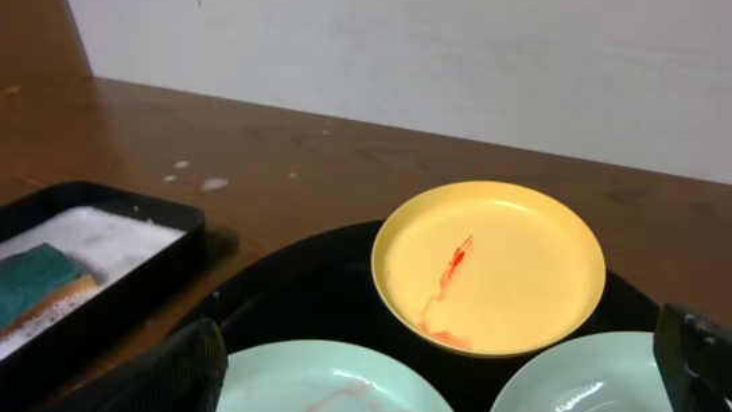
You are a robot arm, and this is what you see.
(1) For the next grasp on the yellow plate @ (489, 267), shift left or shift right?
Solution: right
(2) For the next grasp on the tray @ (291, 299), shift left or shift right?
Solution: left
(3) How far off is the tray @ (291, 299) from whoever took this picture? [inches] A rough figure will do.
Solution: 13
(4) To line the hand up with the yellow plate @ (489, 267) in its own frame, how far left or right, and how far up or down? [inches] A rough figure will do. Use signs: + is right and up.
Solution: [2, -5]
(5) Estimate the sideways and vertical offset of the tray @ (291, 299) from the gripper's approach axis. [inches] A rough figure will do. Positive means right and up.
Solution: [-4, -6]
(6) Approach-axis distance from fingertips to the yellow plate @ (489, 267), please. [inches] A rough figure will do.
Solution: 9
